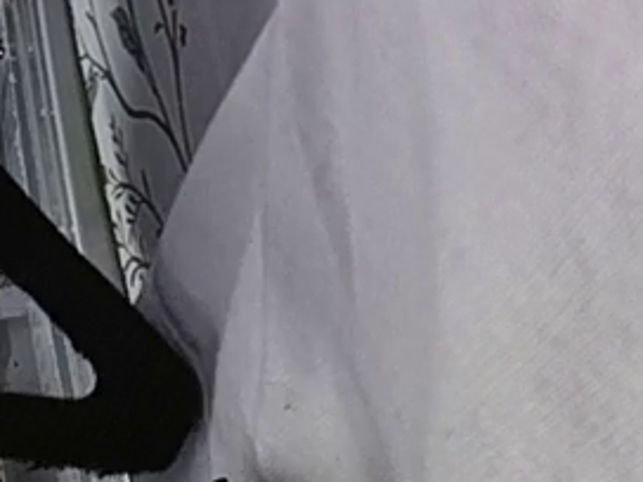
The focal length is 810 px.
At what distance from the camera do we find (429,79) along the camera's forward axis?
0.089 m

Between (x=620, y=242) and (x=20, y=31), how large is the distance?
30.6 cm

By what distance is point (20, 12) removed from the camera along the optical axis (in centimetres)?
31.4

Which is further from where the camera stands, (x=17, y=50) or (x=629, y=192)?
(x=17, y=50)

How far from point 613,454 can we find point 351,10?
0.060 meters

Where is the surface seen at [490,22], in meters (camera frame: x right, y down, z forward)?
(0.018, -0.022, 0.080)

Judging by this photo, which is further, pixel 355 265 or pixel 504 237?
pixel 355 265

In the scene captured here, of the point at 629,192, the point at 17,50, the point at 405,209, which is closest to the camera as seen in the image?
the point at 629,192

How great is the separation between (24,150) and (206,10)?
0.213 metres

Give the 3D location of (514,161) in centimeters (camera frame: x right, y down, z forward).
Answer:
(1.9, -0.8, 8.0)

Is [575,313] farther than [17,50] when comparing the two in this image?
No

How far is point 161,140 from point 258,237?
5.6 centimetres

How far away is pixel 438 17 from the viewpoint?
0.086 m

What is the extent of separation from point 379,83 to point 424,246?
0.020 meters

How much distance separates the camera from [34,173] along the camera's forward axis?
12.50 inches

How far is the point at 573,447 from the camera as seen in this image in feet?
0.248

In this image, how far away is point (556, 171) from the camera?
75 millimetres

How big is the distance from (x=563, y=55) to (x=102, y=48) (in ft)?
0.528

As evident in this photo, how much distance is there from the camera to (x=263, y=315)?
0.123m

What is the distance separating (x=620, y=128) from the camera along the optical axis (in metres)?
0.067

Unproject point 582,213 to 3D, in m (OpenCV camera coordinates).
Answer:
(0.024, -0.002, 0.073)

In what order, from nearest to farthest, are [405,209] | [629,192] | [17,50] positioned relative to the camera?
[629,192] → [405,209] → [17,50]

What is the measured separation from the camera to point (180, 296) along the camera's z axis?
146 mm
